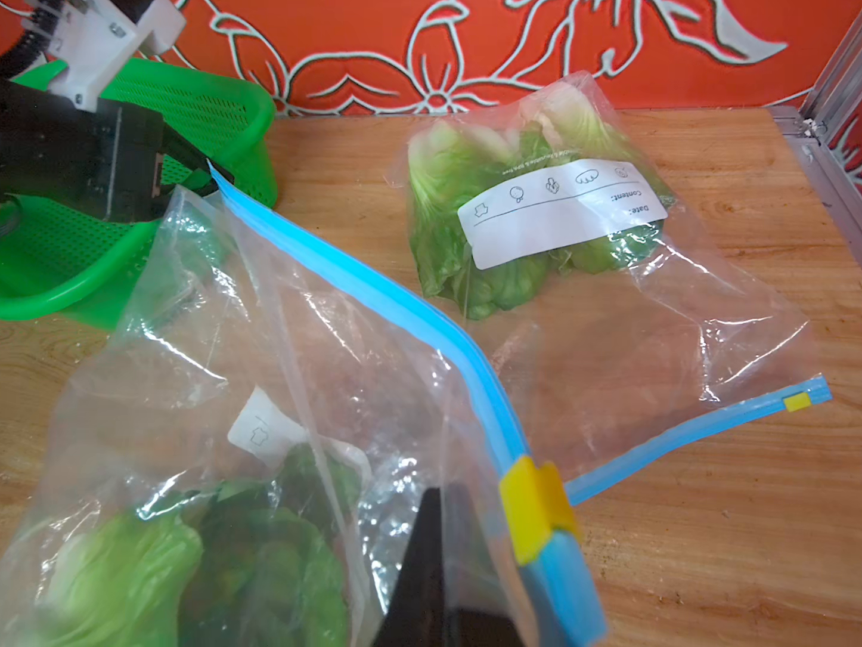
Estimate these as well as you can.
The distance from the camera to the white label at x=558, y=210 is 28.6 centimeters.
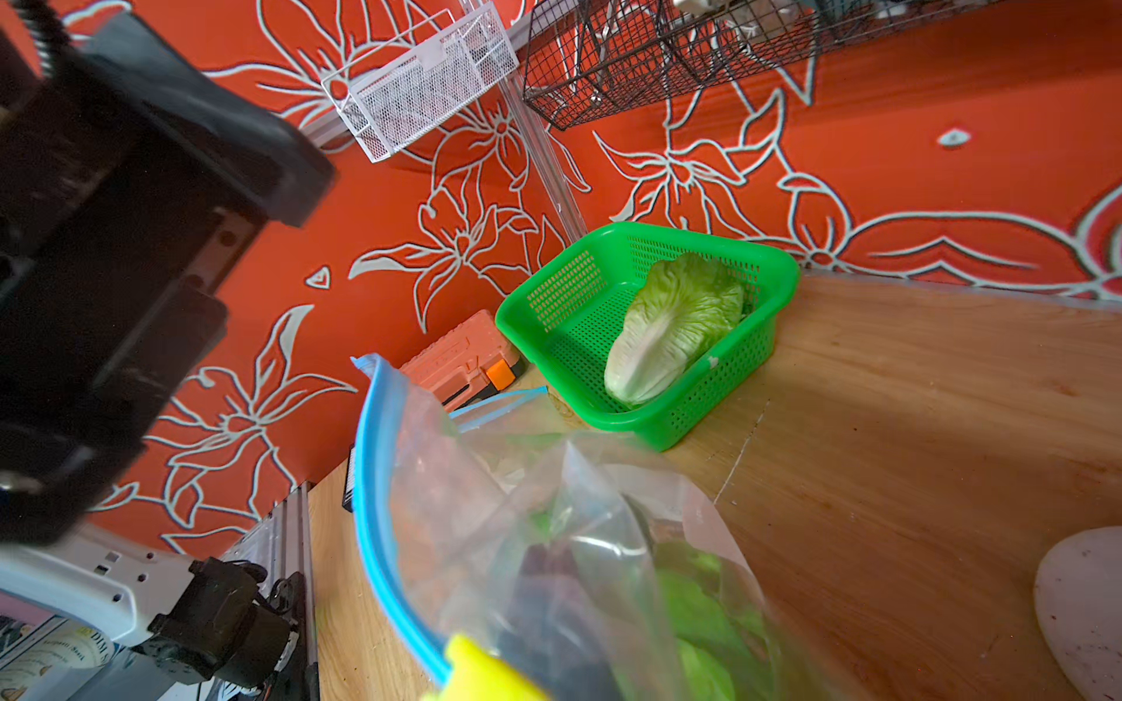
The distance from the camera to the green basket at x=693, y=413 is 40.2 centimeters.
